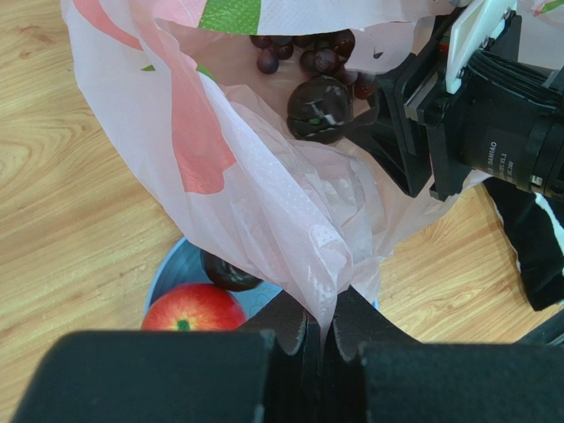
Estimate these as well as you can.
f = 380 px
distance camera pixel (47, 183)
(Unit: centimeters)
33.7 centimeters
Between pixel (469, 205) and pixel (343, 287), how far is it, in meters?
0.343 meters
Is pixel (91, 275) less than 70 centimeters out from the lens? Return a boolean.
true
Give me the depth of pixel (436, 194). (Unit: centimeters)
22.2 centimeters
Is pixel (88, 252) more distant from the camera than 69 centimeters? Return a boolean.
false
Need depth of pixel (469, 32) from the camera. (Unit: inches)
6.1 inches
